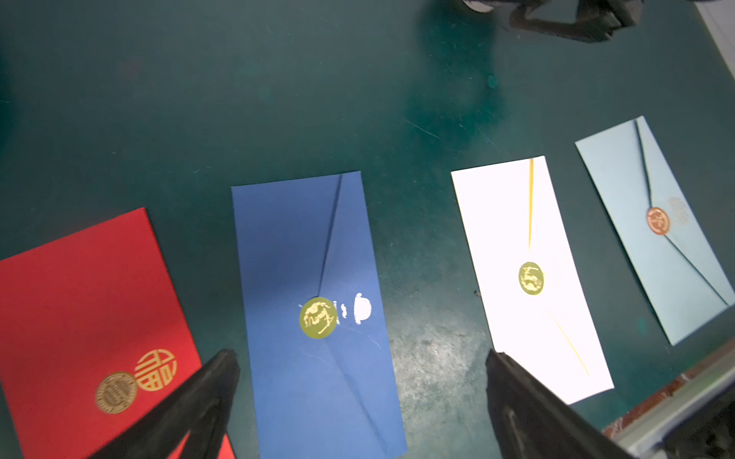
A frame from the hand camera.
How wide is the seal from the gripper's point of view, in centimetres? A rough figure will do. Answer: 3 cm
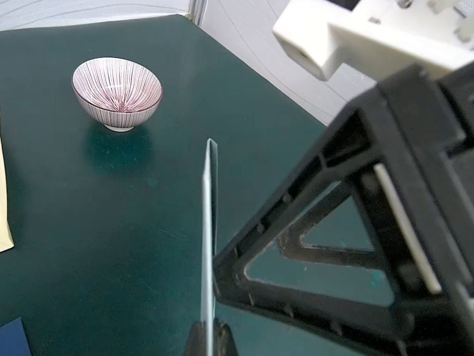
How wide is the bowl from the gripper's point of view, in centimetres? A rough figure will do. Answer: 11 cm
